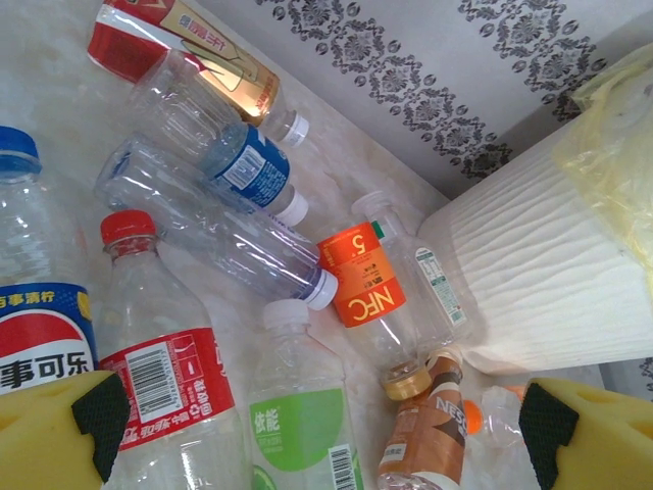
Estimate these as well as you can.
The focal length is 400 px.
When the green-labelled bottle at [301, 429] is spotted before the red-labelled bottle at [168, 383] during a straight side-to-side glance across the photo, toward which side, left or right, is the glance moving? Left
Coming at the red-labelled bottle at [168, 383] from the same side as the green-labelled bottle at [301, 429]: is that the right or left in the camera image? Right
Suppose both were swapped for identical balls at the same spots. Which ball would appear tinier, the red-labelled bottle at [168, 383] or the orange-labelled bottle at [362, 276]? The orange-labelled bottle
